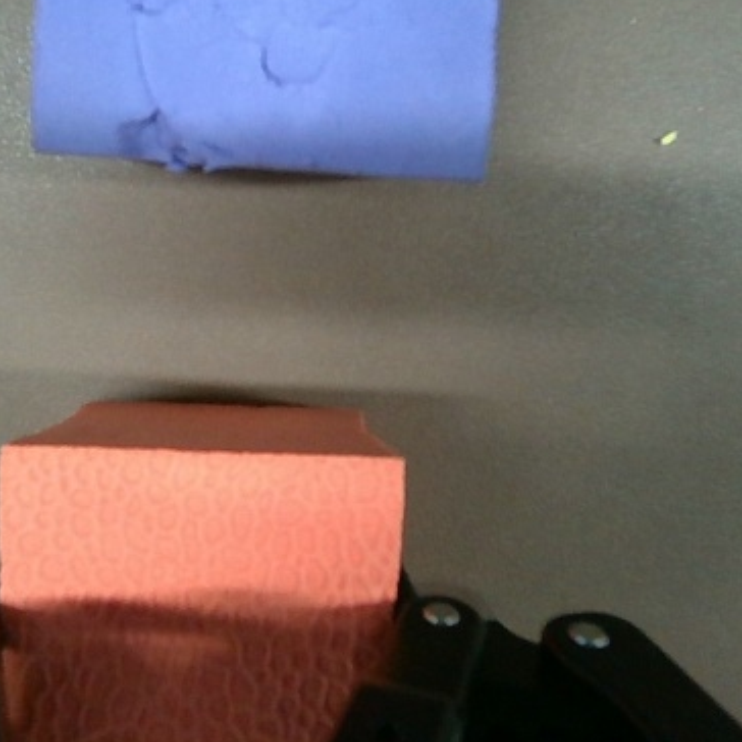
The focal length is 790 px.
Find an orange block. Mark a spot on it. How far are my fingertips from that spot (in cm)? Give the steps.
Where the fingertips would meet: at (211, 568), depth ≈ 16.4 cm
Orange block: at (202, 555), depth ≈ 11.7 cm
Forward = object depth - fingertip depth = 11.7 - 16.4 = -4.7 cm
Right of the fingertips ≈ 0.2 cm
Down from the fingertips ≈ -2.0 cm
Distance = √(forward² + right² + down²) = √((-4.7)² + 0.2² + (-2.0)²) = 5.1 cm
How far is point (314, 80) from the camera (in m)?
0.10
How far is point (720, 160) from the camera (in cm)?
16.2
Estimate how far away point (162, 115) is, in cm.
10.5
